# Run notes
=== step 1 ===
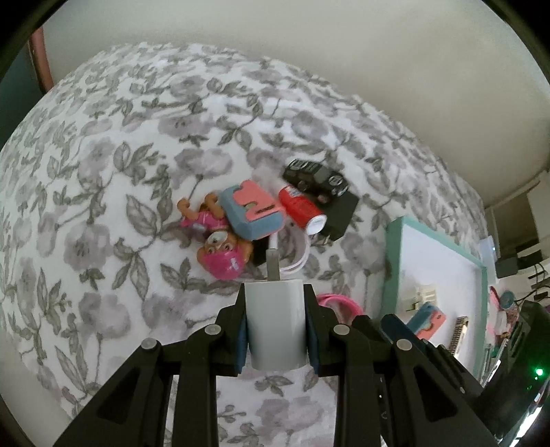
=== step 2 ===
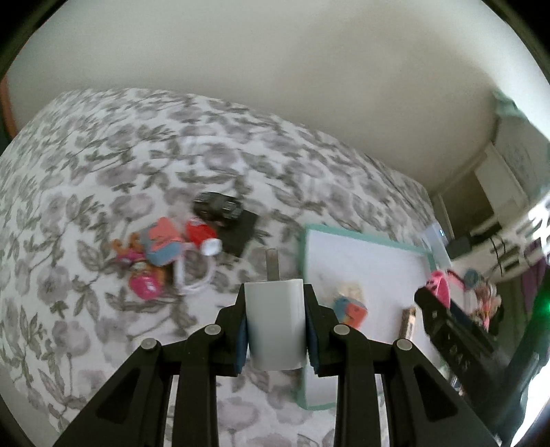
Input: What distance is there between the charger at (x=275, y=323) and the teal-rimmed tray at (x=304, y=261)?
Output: around 0.169 m
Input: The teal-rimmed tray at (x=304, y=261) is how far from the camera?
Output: around 0.252 m
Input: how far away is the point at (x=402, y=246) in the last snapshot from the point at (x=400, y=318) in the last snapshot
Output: around 0.126 m
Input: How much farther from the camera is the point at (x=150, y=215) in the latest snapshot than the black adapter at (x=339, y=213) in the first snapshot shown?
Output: 0.037 m
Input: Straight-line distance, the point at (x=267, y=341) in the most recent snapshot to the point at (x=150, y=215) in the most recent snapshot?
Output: around 0.239 m
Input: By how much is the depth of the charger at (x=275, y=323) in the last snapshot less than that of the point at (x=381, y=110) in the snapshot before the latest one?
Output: 0.271 m
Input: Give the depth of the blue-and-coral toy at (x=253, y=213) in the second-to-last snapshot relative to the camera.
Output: around 0.160 m
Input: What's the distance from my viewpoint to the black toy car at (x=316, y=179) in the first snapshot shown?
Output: around 0.197 m
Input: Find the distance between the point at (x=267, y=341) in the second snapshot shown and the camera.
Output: around 0.085 m
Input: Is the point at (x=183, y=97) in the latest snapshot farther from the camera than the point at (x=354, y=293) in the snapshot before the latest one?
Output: yes
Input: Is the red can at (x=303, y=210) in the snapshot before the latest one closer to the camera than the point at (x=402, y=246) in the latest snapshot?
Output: yes
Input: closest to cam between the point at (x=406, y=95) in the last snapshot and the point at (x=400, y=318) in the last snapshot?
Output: the point at (x=400, y=318) in the last snapshot
